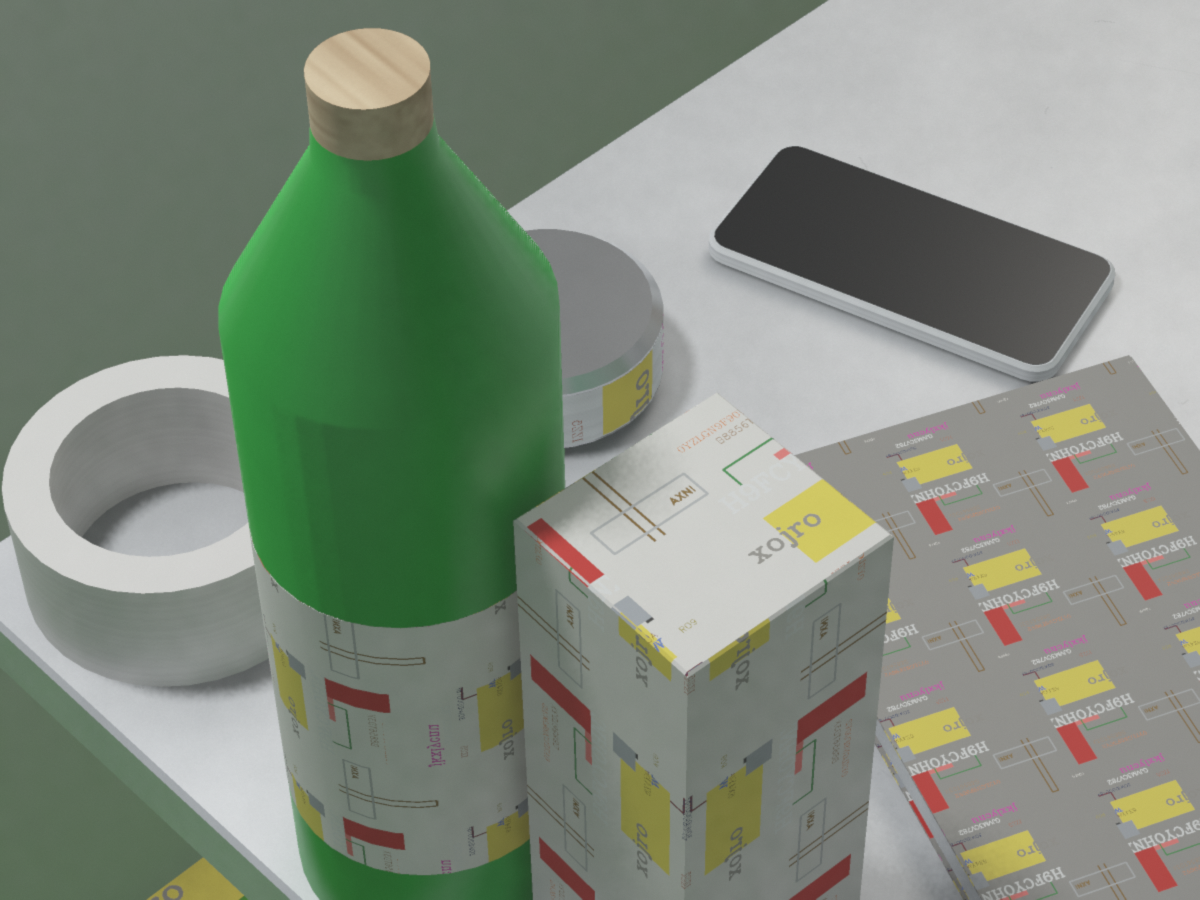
> How far does the bottle at (x=394, y=483) lie from the point of view of this shot?
73.0 cm
> i need the depth for the spot at pixel (x=1130, y=384)
102.5 cm
> Under 210 cm from the camera, the spot at pixel (x=985, y=498)? (yes/no)
yes
> Can you tell how far the phone at (x=914, y=262) is from the camera?
107.8 cm
> The bottle at (x=394, y=483) is how far from the spot at pixel (x=210, y=368)?
27.4 cm
> From where this photo was taken, how far away is the spot at pixel (x=1151, y=448)?
100.4 cm
> Guess how far the spot at pixel (x=210, y=368) is from the lens.
98.9 cm
